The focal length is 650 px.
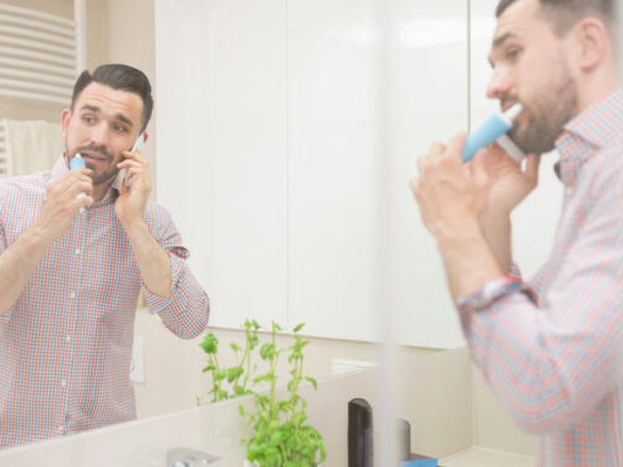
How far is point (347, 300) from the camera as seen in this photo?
123cm

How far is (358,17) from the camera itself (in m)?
1.23

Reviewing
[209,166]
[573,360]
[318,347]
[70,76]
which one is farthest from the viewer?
[318,347]

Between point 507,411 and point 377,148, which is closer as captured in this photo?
point 507,411

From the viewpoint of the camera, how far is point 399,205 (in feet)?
2.93

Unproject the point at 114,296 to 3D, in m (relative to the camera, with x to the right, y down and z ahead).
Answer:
(-0.27, 0.09, 0.90)

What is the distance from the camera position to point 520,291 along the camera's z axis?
0.71 meters

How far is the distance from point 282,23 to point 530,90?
0.53 metres

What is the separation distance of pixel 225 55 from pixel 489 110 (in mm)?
452

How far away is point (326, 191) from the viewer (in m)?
1.24

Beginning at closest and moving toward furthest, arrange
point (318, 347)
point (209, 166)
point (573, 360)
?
1. point (573, 360)
2. point (209, 166)
3. point (318, 347)

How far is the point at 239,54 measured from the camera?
42.2 inches

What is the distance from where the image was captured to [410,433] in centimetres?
100

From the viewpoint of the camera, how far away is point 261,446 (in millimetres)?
1064

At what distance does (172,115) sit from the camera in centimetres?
95

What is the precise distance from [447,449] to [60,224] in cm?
66

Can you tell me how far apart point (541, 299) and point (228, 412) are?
0.58m

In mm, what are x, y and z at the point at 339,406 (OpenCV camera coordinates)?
(53, 330, 1248)

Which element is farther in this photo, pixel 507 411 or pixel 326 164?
pixel 326 164

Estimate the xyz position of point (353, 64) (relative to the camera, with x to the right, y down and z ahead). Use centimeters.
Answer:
(8, -32, 123)

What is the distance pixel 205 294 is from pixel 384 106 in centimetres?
40

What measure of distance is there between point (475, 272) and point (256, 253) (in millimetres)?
473

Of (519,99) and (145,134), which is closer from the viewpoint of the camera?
(519,99)
